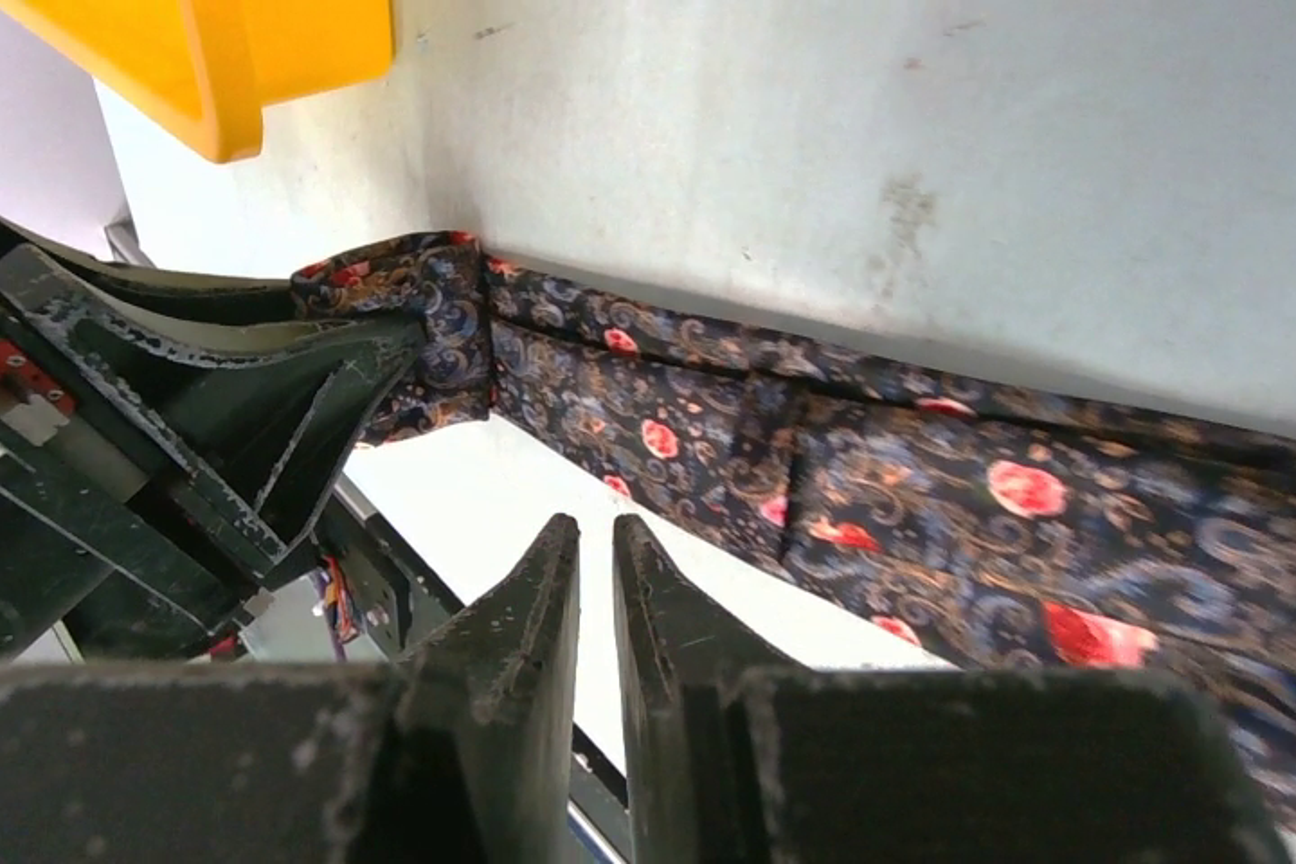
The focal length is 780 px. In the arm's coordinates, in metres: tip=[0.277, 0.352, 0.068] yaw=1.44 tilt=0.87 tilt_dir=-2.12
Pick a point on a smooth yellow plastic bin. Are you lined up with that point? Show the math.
Smooth yellow plastic bin: pixel (200, 58)
Where the gripper would land if lowered vertically: (758, 426)
Error right in the image ~ -0.128 m
Error up in the image ~ 0.074 m
Image right, in the arm's axes = (cos(yaw), sin(yaw)) = (cos(1.44), sin(1.44)) = (0.130, 0.991)
Image up, in the arm's axes = (-sin(yaw), cos(yaw)) = (-0.991, 0.130)
Move = error right * image right + error up * image up = -0.128 * (0.130, 0.991) + 0.074 * (-0.991, 0.130) = (-0.090, -0.117) m
Target = tip + move = (0.277, 0.352) + (-0.090, -0.117) = (0.187, 0.235) m
Length of the move = sqrt((-0.090)**2 + (-0.117)**2) = 0.148 m
Lined up (within 0.02 m)? 0.148 >= 0.02, so no
